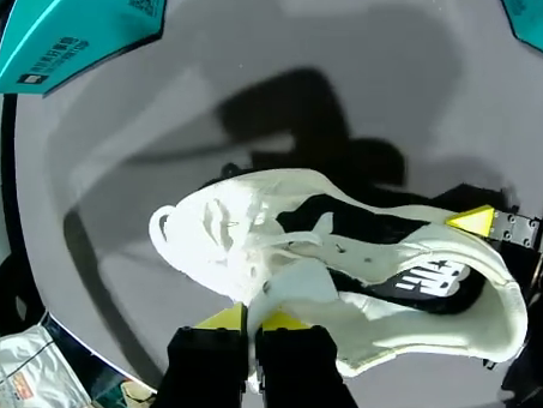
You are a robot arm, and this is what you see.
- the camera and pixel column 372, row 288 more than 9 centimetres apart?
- yep
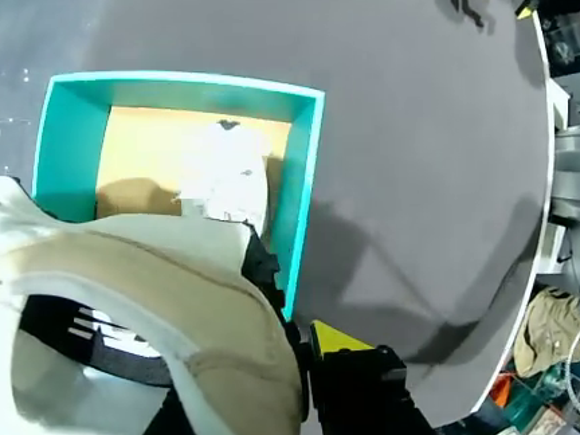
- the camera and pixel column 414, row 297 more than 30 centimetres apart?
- yep
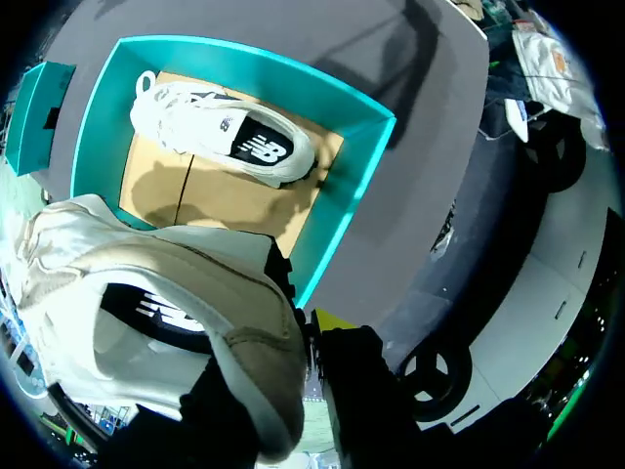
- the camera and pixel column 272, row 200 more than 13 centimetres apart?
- yep
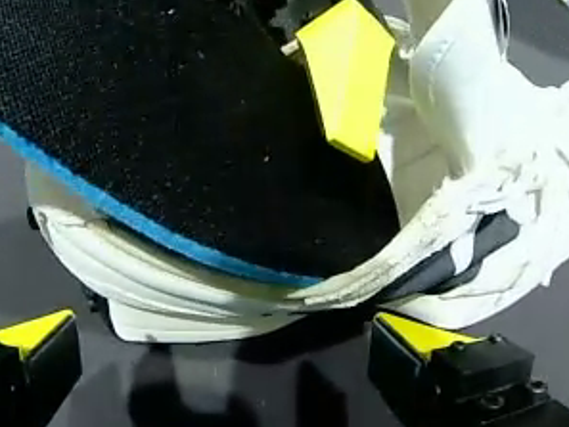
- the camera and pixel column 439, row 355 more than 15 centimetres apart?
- nope
